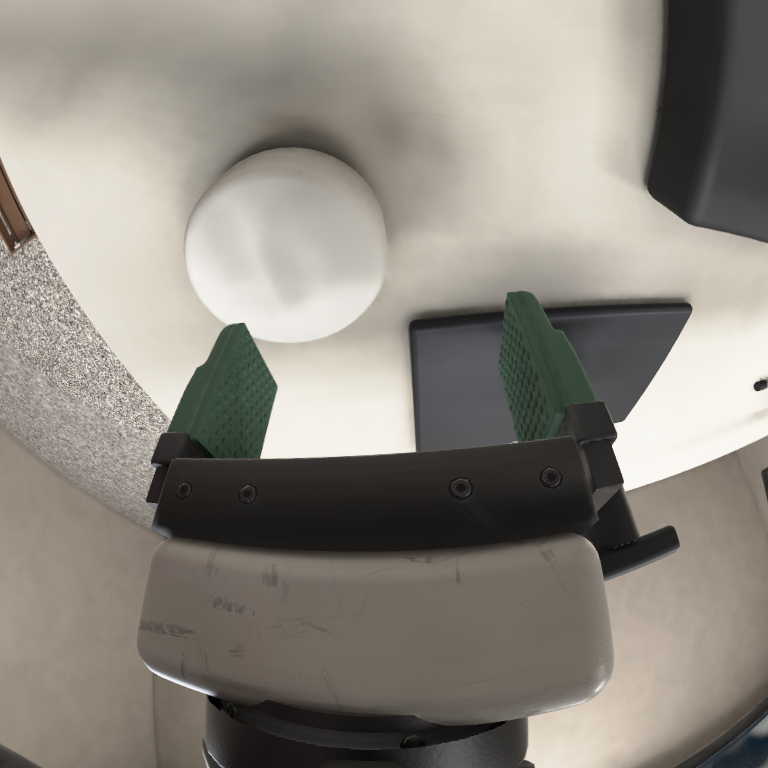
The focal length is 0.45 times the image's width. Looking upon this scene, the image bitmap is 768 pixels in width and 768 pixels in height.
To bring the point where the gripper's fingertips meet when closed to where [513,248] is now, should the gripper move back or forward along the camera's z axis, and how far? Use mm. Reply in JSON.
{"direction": "forward", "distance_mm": 60}

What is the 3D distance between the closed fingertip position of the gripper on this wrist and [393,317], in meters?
0.102

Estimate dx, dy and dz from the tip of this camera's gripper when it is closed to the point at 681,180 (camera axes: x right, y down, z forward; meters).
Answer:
(0.162, -0.094, -0.017)

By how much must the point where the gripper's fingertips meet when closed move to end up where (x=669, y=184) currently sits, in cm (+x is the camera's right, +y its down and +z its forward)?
(16.2, -9.6, -0.6)

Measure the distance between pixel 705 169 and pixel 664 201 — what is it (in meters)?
0.038

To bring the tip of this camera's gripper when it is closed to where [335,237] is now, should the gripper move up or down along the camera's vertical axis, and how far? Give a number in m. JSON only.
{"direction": "up", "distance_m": 0.049}

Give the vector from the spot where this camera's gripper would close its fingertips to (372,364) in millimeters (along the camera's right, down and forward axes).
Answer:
(-6, 1, 131)

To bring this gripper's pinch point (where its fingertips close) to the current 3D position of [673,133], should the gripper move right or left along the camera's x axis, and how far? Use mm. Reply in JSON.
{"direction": "right", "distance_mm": 159}

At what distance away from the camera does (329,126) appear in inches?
5.17

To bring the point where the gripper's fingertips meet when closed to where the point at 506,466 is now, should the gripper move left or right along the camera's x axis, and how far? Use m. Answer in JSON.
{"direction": "right", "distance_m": 0.026}

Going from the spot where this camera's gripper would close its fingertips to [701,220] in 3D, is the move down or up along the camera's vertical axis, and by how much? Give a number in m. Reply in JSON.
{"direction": "up", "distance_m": 0.073}

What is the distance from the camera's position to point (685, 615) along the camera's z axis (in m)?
2.168

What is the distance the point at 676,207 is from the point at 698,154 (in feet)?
0.119

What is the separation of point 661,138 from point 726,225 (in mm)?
63

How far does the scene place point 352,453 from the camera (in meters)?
0.366

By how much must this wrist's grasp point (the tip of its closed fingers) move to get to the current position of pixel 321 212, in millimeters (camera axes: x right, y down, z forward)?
(-24, -57, 1)

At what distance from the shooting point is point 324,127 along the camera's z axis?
0.432 feet

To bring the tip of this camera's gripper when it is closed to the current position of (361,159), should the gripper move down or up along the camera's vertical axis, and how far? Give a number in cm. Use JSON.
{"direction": "up", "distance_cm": 9.5}

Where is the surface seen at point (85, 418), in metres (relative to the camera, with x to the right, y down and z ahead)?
(-1.761, 0.204, 1.507)

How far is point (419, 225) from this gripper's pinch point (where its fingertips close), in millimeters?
89
